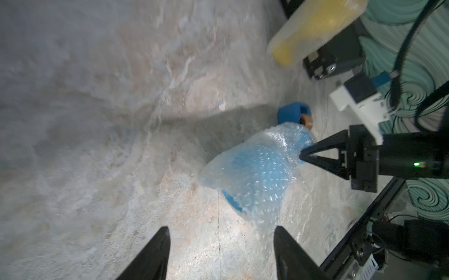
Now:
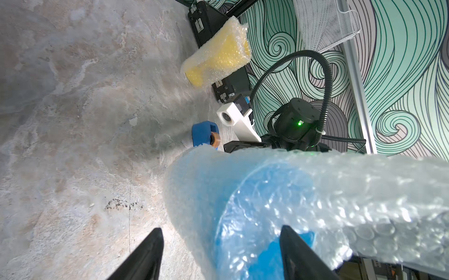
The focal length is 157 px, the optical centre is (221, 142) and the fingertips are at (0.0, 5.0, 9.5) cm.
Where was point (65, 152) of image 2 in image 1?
[175, 132]
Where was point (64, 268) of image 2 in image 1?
[175, 218]
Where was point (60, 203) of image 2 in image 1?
[173, 169]
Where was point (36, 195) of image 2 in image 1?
[161, 161]
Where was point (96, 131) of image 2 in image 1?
[195, 115]
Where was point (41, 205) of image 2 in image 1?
[163, 169]
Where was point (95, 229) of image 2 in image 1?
[194, 194]
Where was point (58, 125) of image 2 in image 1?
[172, 111]
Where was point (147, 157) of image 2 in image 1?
[233, 140]
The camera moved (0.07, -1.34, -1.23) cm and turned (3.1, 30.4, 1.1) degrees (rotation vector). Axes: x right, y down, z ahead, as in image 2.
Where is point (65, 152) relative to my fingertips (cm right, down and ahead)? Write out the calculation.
Match in image 1: (175, 132)
Lens distortion: small, but non-square pixels can throw off triangulation
Estimated depth ≈ 21.6 cm
Right of the camera ≈ -21.5 cm
Down from the camera ≈ 1.2 cm
Offset = (right, down, depth) − fingertips = (-21.5, 1.2, 21.6) − (0.0, 5.0, 9.5) = (-21.5, -3.8, 12.1) cm
Would the fingertips close on that exact spot? no
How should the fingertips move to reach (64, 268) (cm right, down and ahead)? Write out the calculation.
Match in image 1: (175, 218)
Lens distortion: small, but non-square pixels can throw off triangulation
Estimated depth ≈ 19.4 cm
Right of the camera ≈ -19.5 cm
Down from the camera ≈ 14.7 cm
Offset = (right, down, depth) − fingertips = (-19.5, 14.7, 19.4) − (0.0, 5.0, 9.5) = (-19.5, 9.7, 9.9) cm
Would the fingertips close on that exact spot? no
